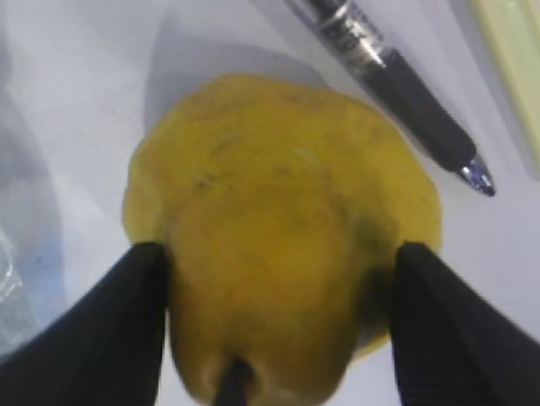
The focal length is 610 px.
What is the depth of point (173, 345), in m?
0.109
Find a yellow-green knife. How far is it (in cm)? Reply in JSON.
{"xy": [504, 21], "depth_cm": 15.2}
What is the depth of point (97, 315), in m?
0.089
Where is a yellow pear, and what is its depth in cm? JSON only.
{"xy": [279, 209], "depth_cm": 11.0}
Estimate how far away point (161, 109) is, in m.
0.164
